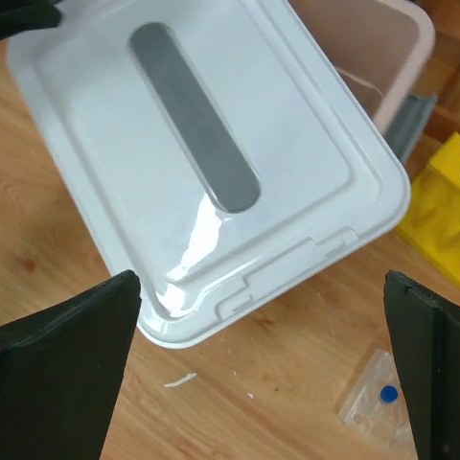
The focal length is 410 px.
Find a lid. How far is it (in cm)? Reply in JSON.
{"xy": [232, 170], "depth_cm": 29.3}
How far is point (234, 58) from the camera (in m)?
0.32
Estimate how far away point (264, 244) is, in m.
0.28
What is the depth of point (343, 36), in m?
0.40
